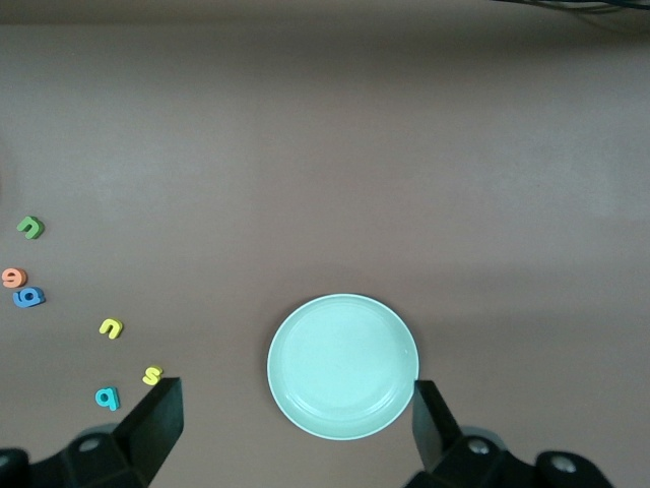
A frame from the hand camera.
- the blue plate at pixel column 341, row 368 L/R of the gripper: Right
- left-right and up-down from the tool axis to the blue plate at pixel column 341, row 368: 34 mm right / 150 mm down
